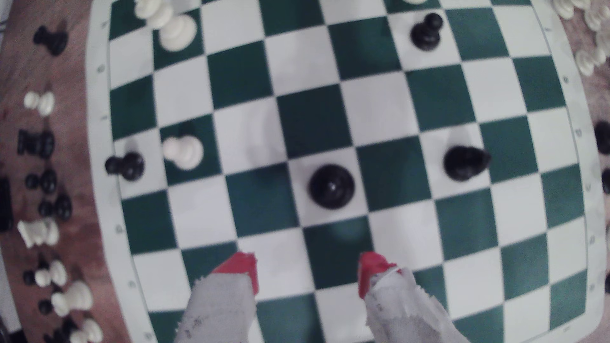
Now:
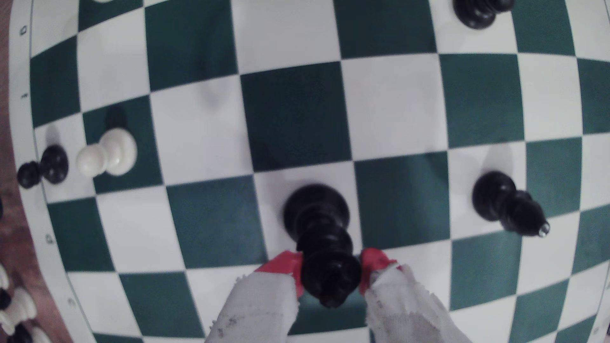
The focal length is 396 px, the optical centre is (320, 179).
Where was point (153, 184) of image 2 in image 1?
[215, 174]
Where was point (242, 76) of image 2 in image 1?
[277, 98]
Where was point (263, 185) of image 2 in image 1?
[294, 168]
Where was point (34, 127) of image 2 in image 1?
[114, 140]
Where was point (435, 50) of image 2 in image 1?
[401, 70]
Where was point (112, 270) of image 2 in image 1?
[176, 247]
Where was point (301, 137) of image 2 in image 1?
[318, 133]
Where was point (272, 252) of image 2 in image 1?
[302, 216]
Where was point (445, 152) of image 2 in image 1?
[417, 136]
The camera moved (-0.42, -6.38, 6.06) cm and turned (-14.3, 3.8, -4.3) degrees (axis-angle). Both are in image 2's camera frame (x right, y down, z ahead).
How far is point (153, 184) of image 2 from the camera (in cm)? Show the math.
Match in image 1: (215, 174)
Lens distortion: too large to triangulate
Depth ≈ 14.8 cm
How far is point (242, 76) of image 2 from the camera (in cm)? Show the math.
Match in image 1: (277, 98)
Lens distortion: small
Corrected for the turn = (277, 98) rotated by (14.3, -3.8, 4.3) degrees = (256, -19)
Parallax in y = -19 − 76 = -95 px
Pixels from centre = -19 − 179 = -198 px
Depth = (focal length × move down − pixels from centre × move ahead) ÷ parallax = (396 × (-6.38) − (-198) × 6.06) ÷ (-95) = (-2526.48 − (-1199.88)) ÷ (-95) = -1326.6 ÷ (-95) = 14.0 cm
